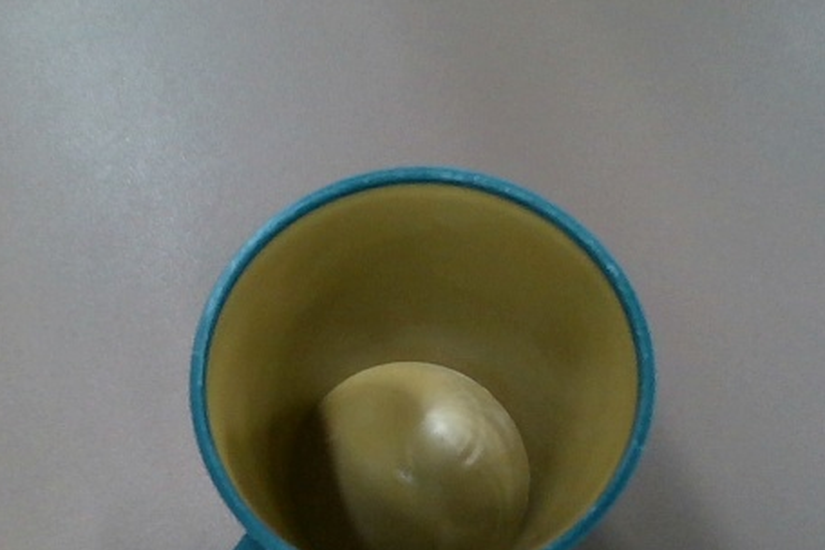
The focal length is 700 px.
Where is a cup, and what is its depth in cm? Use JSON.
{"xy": [424, 379], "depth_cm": 22.4}
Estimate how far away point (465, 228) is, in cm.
15.1
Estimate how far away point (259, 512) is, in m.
0.127
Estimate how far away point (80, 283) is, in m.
0.247
